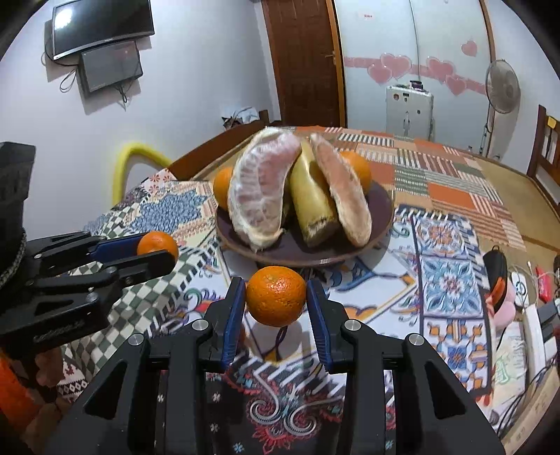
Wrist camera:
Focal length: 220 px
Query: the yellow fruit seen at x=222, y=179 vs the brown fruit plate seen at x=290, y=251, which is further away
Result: The yellow fruit.
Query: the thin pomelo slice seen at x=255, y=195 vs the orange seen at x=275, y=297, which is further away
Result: The thin pomelo slice.
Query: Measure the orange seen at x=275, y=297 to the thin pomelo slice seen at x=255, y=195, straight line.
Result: 10.6 cm.
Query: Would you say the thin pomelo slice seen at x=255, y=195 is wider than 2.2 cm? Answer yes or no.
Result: Yes.
